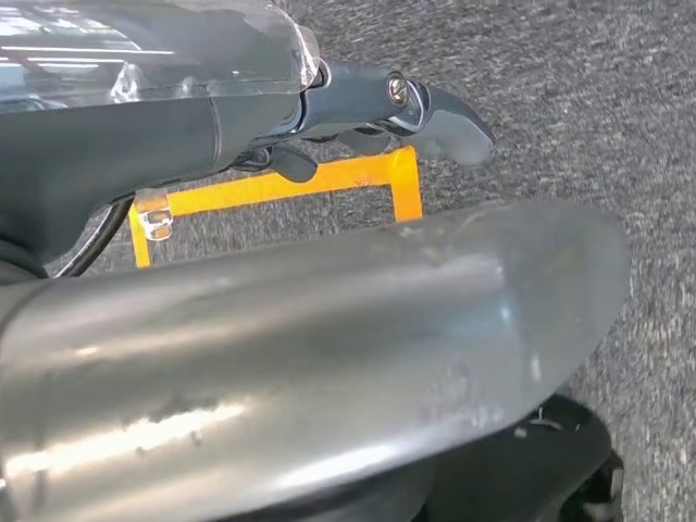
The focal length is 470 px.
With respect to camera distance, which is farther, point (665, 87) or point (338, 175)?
point (338, 175)

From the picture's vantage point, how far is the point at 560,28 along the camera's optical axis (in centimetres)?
46.9

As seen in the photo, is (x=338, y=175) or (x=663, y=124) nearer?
(x=663, y=124)

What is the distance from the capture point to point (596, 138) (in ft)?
1.546

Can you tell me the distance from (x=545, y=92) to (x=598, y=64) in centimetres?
5.4

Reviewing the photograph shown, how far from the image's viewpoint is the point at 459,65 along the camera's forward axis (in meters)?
0.523

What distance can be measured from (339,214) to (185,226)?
0.287m

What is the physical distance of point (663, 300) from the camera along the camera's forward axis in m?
0.466

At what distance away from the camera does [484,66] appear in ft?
1.675

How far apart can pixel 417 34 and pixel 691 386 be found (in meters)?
0.482

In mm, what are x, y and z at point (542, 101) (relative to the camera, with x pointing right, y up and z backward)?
(205, 168, -489)

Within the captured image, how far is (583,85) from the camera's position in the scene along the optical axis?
46.9 cm

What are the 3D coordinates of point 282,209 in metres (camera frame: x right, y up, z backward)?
(-0.092, 0.073, -0.670)

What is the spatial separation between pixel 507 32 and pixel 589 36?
8.2cm

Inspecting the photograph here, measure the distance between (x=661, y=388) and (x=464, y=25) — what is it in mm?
444

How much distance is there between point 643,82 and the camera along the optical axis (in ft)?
1.455

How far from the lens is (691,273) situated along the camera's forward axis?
0.451 metres

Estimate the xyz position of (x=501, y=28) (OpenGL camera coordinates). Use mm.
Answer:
(165, 248, -496)

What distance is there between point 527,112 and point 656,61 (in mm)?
123

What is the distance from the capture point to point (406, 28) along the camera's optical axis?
0.544 m
